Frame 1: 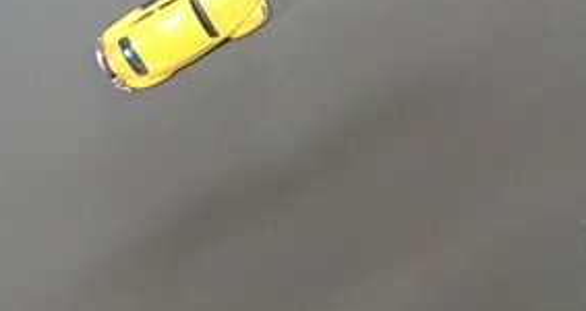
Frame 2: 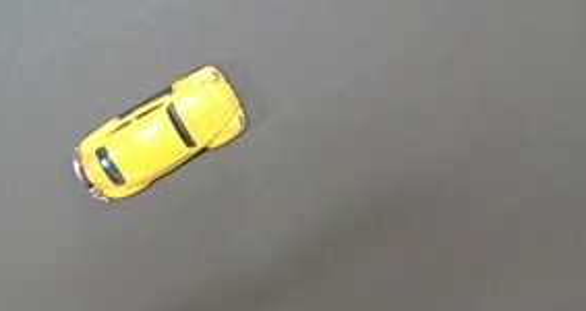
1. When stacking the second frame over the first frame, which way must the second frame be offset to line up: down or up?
Up.
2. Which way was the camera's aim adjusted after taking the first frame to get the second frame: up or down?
Up.
